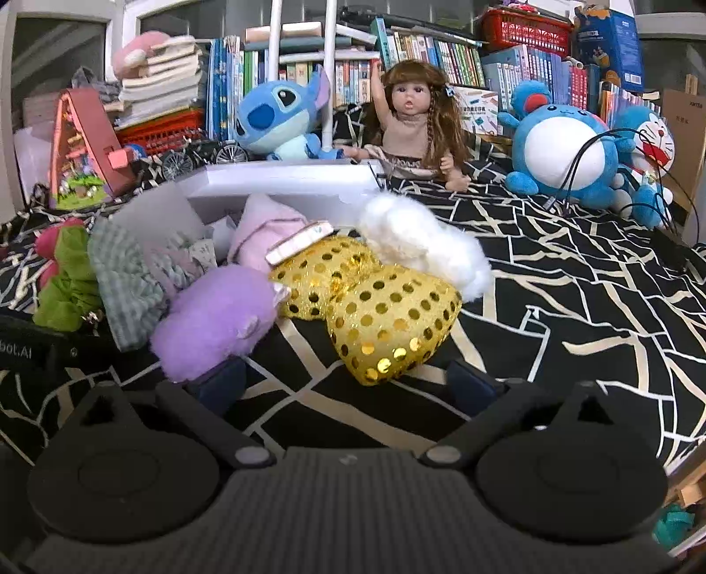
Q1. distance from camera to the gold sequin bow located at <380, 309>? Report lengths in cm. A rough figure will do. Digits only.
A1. 16

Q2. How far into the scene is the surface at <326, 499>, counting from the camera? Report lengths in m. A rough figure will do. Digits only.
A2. 0.05

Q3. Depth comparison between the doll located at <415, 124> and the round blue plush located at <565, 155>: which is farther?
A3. doll

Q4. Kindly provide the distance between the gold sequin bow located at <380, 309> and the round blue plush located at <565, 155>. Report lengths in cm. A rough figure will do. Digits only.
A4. 48

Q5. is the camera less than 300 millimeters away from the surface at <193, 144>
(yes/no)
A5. no

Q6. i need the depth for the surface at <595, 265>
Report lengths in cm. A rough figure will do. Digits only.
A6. 27

